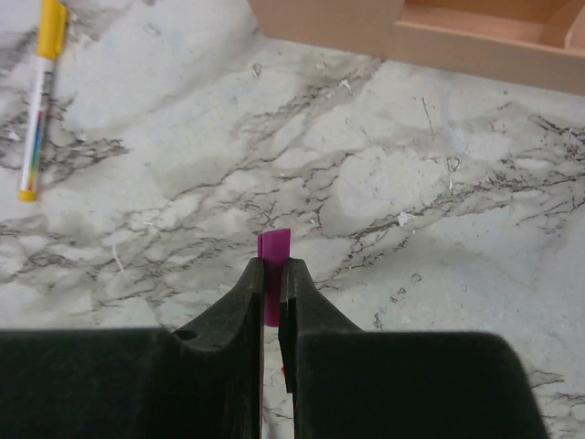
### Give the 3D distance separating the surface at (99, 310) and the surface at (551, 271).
29.3 centimetres

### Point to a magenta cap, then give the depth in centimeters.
(274, 246), 14.1 centimetres

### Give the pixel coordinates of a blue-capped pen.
No blue-capped pen in this image

